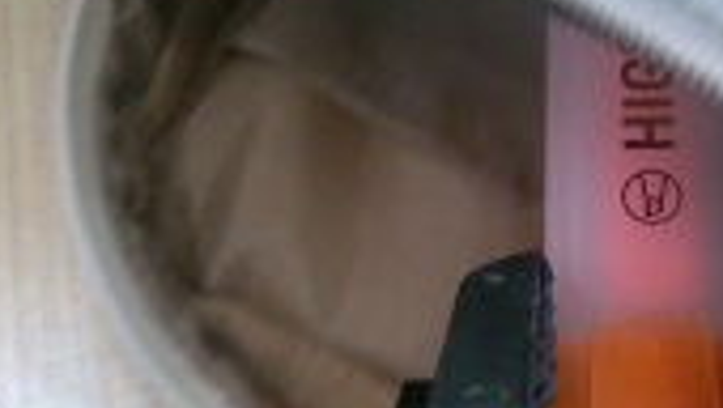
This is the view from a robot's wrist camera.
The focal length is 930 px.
Q: How far off is the point at column 244, row 167 from the point at column 57, row 87? Measure in cm. Round it.
A: 4
Q: how far away is the point at column 82, row 231 from the camera in this shot
Measure in cm. Round it.
A: 13
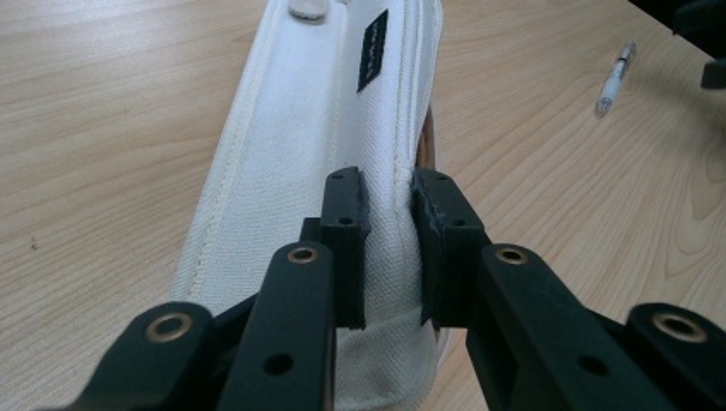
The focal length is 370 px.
Q: How far off is the point at column 269, row 247 from the point at column 71, row 208? Measure in cm. Round it.
A: 9
Q: how far away is the point at column 617, row 252 from the camera in this shot
Measure in cm. Round it.
A: 23
